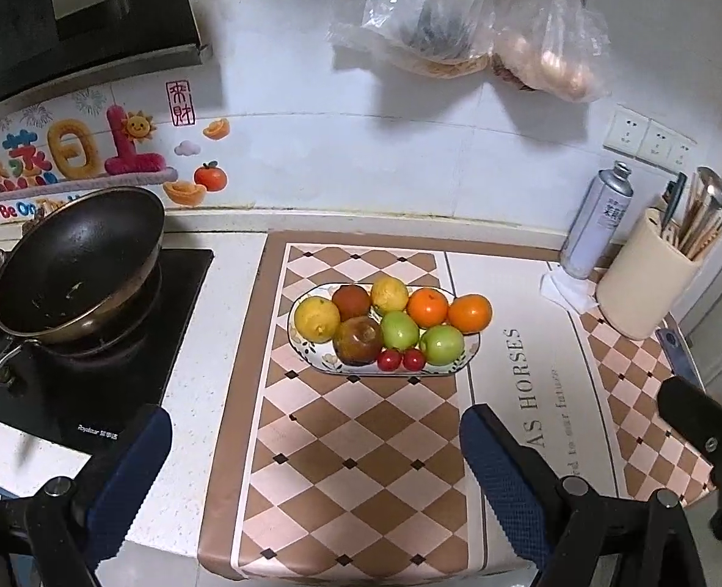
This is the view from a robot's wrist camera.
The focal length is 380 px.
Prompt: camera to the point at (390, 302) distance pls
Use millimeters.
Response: 529 millimeters

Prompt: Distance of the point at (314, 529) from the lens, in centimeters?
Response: 36.2 centimeters

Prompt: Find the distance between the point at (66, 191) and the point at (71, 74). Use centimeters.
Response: 34.4 centimeters

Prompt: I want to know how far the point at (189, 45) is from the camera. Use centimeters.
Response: 35.8 centimeters

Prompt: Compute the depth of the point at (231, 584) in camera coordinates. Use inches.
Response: 33.1 inches

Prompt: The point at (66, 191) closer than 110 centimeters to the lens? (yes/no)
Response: yes

